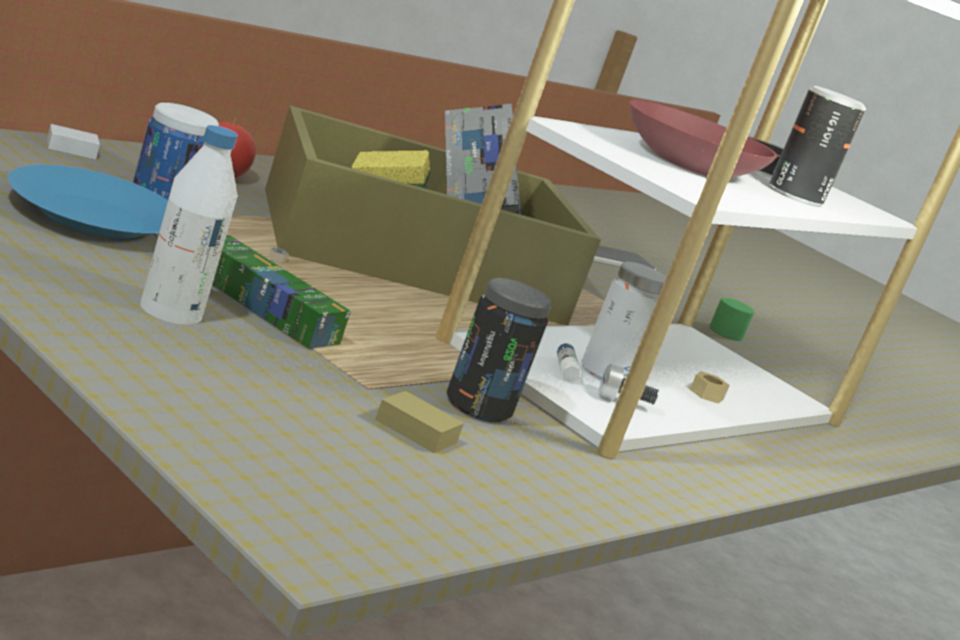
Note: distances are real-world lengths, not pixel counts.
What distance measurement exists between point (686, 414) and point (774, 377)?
0.972 ft

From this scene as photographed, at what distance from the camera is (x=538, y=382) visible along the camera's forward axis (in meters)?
1.455

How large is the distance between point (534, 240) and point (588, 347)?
0.194 metres

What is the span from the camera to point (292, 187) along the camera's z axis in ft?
5.330

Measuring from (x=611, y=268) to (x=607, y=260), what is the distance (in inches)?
0.69

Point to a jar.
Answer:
(499,350)

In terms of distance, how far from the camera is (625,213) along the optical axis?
248.7 cm

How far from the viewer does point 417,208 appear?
5.324ft

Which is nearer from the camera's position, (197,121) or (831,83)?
(197,121)

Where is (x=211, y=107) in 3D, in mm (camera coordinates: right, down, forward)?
(-399, -316, 2015)

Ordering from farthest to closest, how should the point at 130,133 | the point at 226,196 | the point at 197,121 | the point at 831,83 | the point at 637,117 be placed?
the point at 831,83, the point at 130,133, the point at 197,121, the point at 637,117, the point at 226,196

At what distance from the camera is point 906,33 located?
12.498 feet

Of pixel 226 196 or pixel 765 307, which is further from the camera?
pixel 765 307

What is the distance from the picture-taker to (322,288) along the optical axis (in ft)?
5.069

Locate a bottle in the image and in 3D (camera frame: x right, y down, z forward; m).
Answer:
[193,232], at (-0.271, -0.083, 1.282)

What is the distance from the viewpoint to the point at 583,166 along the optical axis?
2.695m

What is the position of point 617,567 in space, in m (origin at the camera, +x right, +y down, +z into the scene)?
(0.294, 0.530, 2.902)

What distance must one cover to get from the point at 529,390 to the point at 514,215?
0.971 feet

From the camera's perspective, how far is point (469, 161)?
171.7 centimetres
